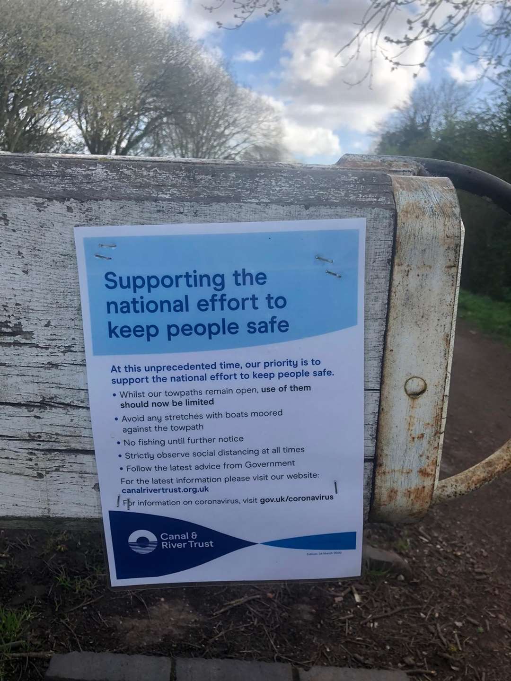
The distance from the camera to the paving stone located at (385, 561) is 116.1 cm.
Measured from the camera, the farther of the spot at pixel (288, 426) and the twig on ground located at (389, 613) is the twig on ground located at (389, 613).
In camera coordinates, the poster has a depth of 57.8 cm.
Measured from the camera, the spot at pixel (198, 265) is 56.0 cm away.
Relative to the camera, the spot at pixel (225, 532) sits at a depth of 61.0 cm.
